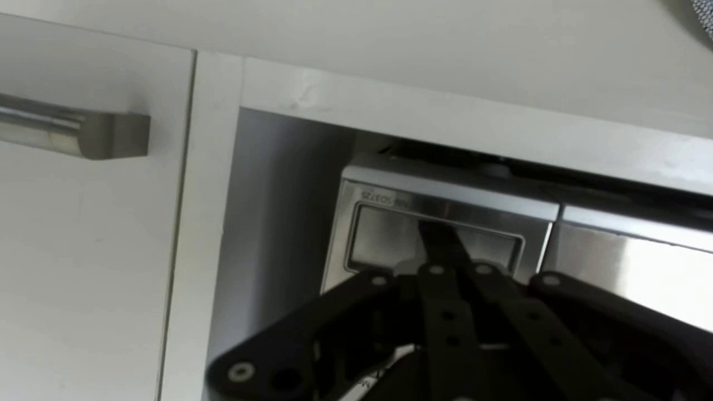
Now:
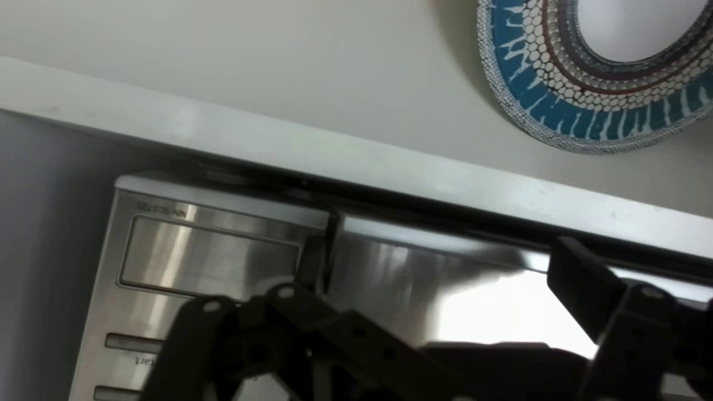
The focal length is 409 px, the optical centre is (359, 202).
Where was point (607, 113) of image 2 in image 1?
out of view
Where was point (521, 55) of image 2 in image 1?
out of view
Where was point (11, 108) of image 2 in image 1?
[259, 107]
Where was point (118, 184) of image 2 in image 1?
[344, 174]
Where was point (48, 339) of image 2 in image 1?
[267, 296]
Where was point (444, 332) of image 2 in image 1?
hidden
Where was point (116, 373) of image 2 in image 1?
hidden
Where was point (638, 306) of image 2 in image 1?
on the gripper
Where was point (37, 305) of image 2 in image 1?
[263, 270]
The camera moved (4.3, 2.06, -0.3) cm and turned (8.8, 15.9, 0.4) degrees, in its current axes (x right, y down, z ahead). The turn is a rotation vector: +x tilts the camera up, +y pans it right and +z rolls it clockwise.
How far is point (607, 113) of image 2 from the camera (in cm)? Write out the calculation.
Same point in image 1: out of view, so can't triangulate
Depth ≈ 54.9 cm
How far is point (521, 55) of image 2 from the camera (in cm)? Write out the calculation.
Same point in image 1: out of view, so can't triangulate
Depth ≈ 51.4 cm
